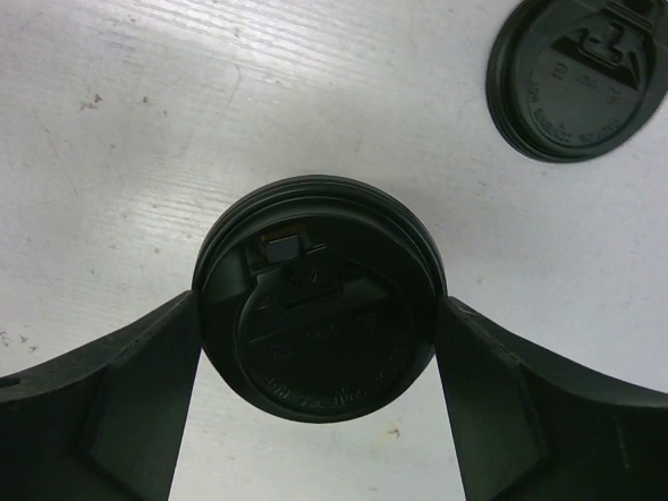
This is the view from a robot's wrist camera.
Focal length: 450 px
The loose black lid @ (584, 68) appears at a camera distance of 212 mm.
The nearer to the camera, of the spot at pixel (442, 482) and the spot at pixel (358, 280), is the spot at pixel (358, 280).
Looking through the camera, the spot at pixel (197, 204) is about 238 mm away.
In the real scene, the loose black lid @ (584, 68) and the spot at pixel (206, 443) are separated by 305 mm, point to point.
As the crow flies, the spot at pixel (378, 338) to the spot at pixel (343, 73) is 139 mm.
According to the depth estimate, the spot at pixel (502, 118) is 225 mm from the camera.
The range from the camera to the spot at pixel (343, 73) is 221 mm.
